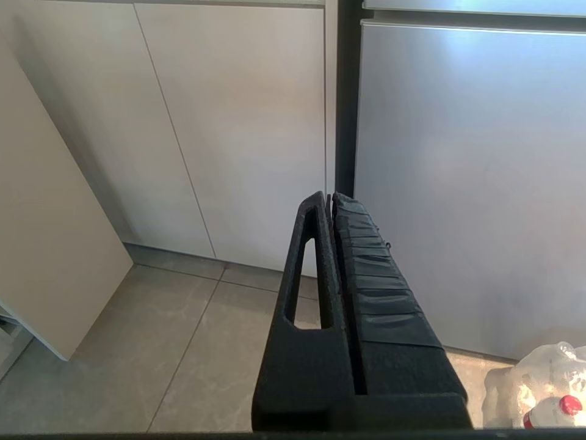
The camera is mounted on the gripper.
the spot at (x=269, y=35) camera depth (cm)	60.4
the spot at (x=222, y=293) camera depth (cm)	110.0
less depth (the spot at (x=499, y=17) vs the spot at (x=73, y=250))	spot at (x=499, y=17)
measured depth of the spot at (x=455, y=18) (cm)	46.4
